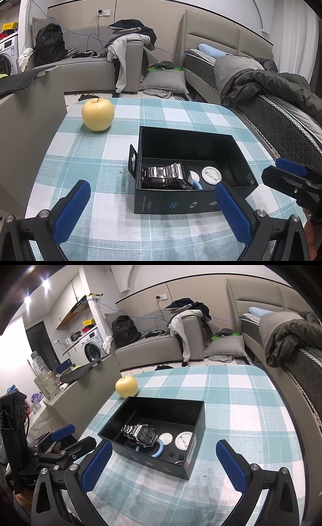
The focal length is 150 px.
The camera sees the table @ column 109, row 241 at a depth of 140mm.
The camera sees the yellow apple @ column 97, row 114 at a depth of 276mm.
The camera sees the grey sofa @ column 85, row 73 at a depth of 1109mm.
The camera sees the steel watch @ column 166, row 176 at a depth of 196mm.
